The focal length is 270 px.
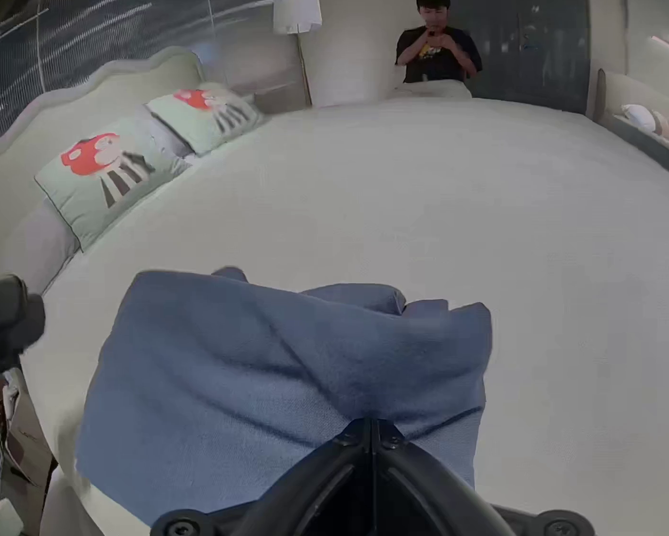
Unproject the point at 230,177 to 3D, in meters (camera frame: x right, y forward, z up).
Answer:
(-0.215, 0.519, 0.187)

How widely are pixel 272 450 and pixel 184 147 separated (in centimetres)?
122.1

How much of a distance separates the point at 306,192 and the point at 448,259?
0.216 meters

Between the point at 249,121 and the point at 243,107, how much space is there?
0.298ft

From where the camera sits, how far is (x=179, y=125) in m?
0.878

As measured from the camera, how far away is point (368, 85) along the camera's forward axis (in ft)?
7.468

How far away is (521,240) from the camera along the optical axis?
0.646 ft

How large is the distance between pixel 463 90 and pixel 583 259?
142.7 cm

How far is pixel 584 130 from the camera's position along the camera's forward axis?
1.750 ft

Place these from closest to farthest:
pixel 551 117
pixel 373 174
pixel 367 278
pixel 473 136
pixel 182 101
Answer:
pixel 367 278 → pixel 373 174 → pixel 473 136 → pixel 551 117 → pixel 182 101

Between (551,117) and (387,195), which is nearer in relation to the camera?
(387,195)

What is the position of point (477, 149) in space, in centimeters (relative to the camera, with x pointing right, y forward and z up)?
(22.8, 38.6, 20.8)

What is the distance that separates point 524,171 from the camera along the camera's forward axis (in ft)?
0.990

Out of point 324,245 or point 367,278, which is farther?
point 324,245

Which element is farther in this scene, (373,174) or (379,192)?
(373,174)

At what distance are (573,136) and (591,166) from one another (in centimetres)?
27.2

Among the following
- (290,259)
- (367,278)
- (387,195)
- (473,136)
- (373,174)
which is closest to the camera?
(367,278)

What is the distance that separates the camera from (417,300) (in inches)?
6.87

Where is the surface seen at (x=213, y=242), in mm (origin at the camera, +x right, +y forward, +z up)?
(-146, 310, 33)

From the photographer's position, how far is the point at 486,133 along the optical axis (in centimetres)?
46.0

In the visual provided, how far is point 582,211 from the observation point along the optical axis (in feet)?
0.704

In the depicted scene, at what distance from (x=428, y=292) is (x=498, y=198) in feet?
0.547

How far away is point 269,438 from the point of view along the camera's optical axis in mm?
122
